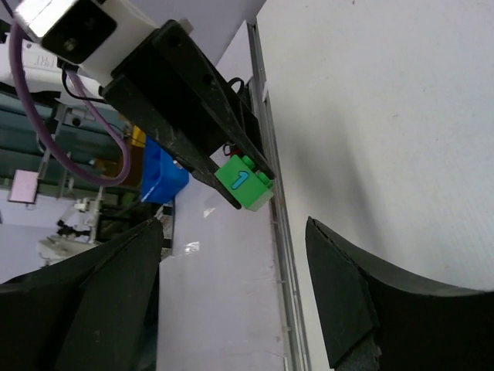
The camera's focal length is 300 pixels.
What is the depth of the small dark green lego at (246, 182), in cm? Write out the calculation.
Actual span ≈ 3.6 cm
Endpoints: (227, 163), (266, 202)
Span in pixels = √((266 − 227)² + (202 − 163)²) = 55 px
Distance from the camera = focal length × actual span ÷ span in pixels = 300 × 3.6 ÷ 55 = 19.6 cm
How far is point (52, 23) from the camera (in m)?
0.173
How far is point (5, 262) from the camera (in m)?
2.971
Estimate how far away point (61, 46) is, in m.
0.187
